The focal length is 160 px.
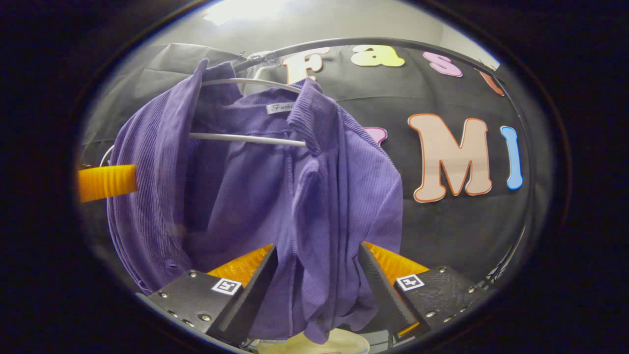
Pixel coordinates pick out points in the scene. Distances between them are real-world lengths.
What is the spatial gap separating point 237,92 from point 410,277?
288 mm

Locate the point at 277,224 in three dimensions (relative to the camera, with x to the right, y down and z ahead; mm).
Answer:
(-46, 60, 178)

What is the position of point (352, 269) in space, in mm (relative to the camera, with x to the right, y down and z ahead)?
(45, 122, 159)

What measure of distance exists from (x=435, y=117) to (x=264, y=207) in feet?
1.672

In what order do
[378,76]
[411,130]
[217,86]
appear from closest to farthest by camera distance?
1. [217,86]
2. [411,130]
3. [378,76]

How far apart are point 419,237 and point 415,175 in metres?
0.217

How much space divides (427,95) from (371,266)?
58.9cm

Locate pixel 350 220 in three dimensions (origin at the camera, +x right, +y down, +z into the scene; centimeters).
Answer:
(3.8, 4.9, 16.3)

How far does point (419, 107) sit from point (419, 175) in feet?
0.826

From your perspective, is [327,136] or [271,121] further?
[271,121]

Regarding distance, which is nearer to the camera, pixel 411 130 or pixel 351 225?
pixel 351 225

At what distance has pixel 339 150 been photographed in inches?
6.66

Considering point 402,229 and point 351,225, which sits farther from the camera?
point 402,229

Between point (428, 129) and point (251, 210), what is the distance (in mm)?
485

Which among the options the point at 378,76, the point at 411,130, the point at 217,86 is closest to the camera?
the point at 217,86

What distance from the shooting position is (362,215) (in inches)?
6.30

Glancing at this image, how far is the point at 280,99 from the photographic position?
18.2cm

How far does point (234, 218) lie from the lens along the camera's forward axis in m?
0.157

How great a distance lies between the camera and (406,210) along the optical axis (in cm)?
39.6

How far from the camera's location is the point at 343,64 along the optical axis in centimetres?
49.3

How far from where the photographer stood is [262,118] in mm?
172

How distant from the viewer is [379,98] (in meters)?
0.423

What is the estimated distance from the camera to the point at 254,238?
0.569ft
